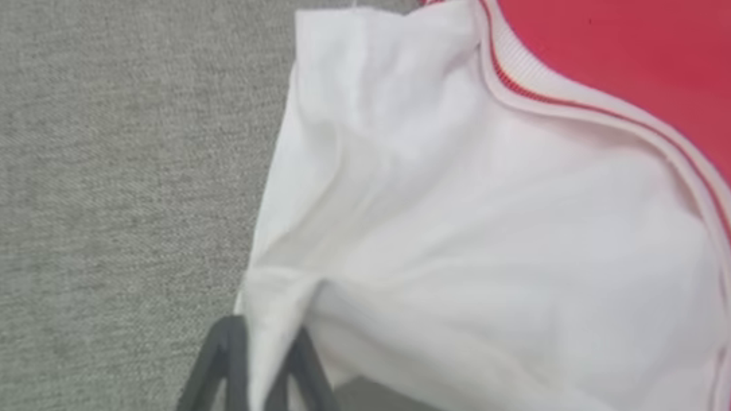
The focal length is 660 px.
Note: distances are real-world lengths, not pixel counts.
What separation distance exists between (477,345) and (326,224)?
39 millimetres

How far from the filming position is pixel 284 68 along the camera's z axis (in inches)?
7.14

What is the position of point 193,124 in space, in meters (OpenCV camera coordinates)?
(-0.044, -0.021, 0.167)

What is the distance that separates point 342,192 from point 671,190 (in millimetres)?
79

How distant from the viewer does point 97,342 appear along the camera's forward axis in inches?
5.31

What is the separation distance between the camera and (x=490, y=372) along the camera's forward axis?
0.124 meters

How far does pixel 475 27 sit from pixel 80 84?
10.6 cm

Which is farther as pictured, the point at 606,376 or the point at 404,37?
the point at 404,37

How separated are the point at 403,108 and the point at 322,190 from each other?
0.032m

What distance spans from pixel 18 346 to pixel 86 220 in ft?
0.109

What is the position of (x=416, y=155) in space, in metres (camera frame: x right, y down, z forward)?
(0.011, -0.011, 0.151)

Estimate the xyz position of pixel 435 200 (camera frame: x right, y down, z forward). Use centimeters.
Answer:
(1.5, -0.1, 15.1)

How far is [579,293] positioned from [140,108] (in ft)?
0.374

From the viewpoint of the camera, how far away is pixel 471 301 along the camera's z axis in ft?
0.440

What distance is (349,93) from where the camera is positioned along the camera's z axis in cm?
15.5

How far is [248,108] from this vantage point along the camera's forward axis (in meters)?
0.172

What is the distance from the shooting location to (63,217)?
0.149 metres

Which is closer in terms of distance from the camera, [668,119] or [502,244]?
[502,244]

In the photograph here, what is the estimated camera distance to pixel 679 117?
181 mm

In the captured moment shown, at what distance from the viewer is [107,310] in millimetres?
139
